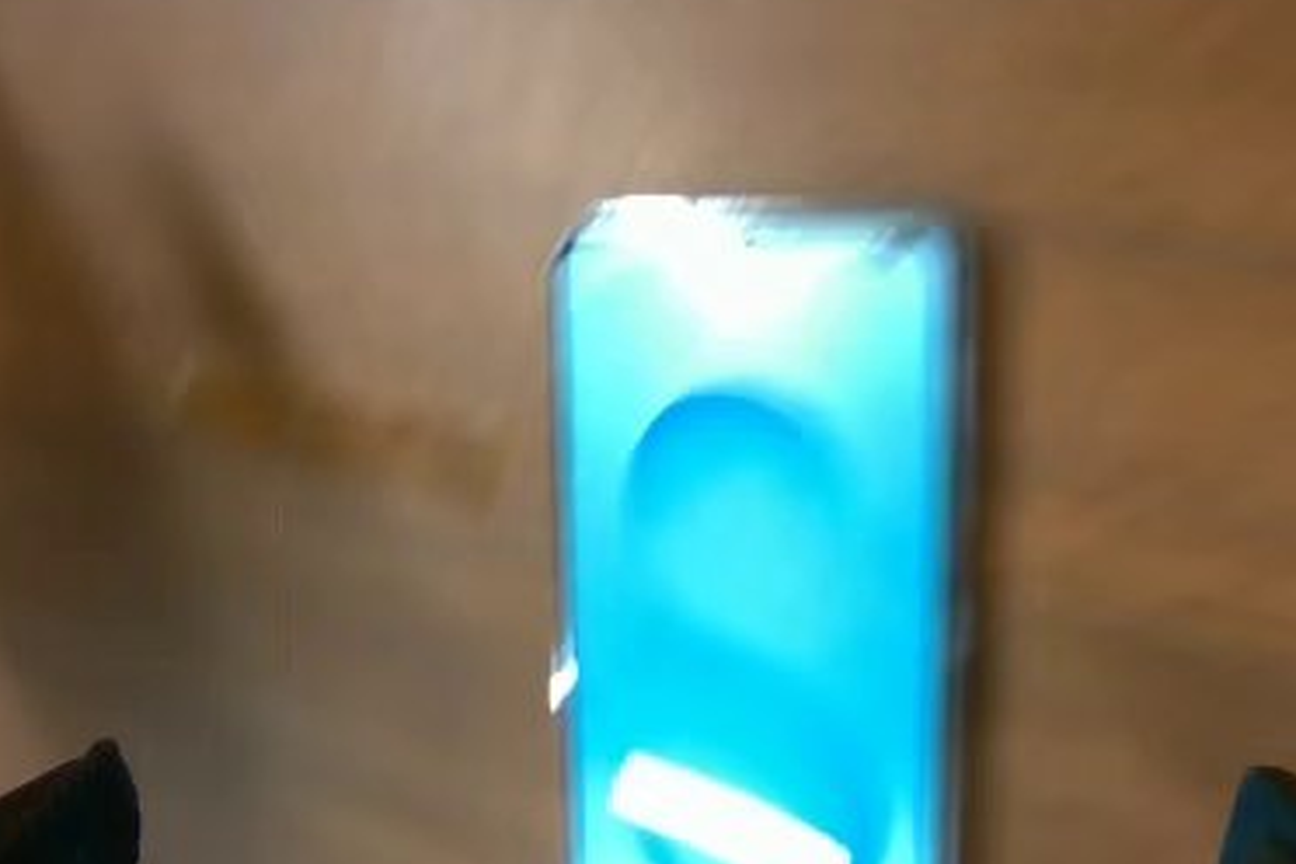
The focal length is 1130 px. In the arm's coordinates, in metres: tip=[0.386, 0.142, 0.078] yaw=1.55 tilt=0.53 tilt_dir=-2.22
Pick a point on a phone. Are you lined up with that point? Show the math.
Phone: pixel (754, 318)
Where the gripper would land: (915, 580)
Offset right in the picture: about -0.026 m
Offset up in the picture: about 0.037 m
Picture right, in the arm's axes = (cos(yaw), sin(yaw)) = (cos(1.55), sin(1.55)) = (0.021, 1.000)
Picture up, in the arm's axes = (-sin(yaw), cos(yaw)) = (-1.000, 0.021)
Move = offset right * picture right + offset up * picture up = -0.026 * (0.021, 1.000) + 0.037 * (-1.000, 0.021) = (-0.038, -0.025) m
Goal = tip + move = (0.386, 0.142) + (-0.038, -0.025) = (0.348, 0.117) m
Length of the move = sqrt((-0.038)^2 + (-0.025)^2) = 0.045 m
Lined up (within 0.02 m)? 0.045 >= 0.02, so no
